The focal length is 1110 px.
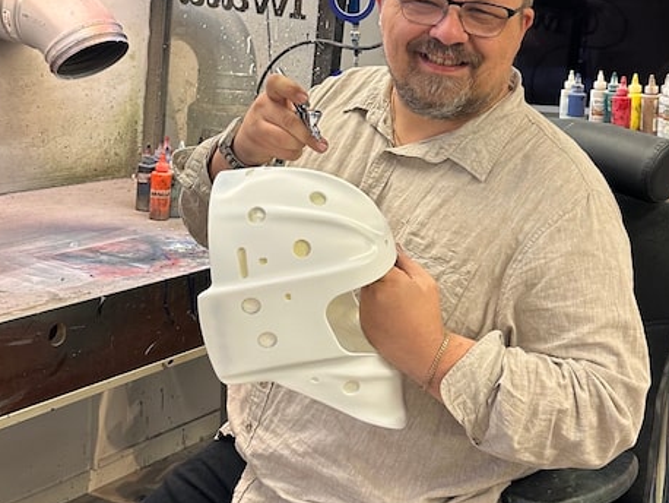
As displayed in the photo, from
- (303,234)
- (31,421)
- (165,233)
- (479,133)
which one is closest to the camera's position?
(303,234)

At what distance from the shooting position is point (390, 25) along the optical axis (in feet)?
4.98

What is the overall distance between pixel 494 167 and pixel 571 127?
299mm

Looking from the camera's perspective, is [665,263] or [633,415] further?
[665,263]

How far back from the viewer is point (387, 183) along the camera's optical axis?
5.13 ft

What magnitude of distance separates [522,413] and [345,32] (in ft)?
5.00

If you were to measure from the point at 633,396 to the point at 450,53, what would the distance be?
0.50 metres

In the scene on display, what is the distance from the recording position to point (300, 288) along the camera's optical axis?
1.28 meters

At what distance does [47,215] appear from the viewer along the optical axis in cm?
235

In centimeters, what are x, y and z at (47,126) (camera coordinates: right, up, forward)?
(-66, 29, 258)

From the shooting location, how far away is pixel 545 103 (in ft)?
12.7

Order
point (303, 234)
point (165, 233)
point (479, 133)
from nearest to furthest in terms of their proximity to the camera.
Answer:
point (303, 234), point (479, 133), point (165, 233)

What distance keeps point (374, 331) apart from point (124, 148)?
1.58 metres

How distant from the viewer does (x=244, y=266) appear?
1300 millimetres

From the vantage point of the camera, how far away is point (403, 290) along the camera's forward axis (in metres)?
1.29

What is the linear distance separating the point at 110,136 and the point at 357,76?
1.11 m

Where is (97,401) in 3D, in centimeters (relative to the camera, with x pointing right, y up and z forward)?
(-61, -39, 292)

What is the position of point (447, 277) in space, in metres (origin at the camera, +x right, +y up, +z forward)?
(0.15, -0.03, 1.46)

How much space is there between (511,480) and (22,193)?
58.5 inches

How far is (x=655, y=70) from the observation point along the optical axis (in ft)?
11.9

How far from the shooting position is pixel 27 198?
250cm

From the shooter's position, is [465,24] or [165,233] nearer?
[465,24]
